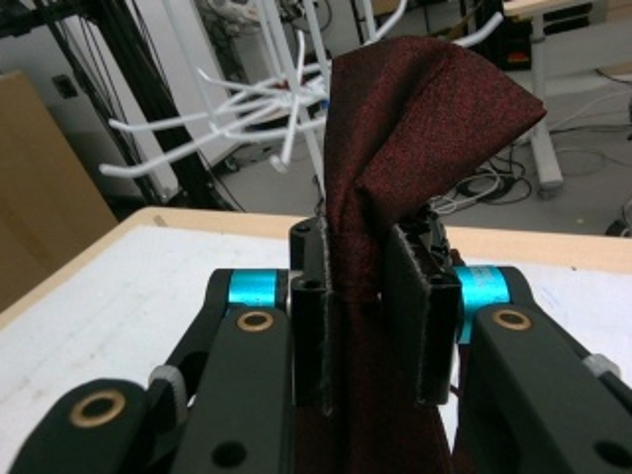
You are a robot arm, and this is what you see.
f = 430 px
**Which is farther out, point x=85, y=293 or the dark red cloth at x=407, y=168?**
Point x=85, y=293

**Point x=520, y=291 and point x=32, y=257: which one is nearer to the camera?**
Point x=520, y=291

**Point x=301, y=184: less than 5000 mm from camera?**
Yes

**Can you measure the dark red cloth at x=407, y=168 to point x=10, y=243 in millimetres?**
1953 mm

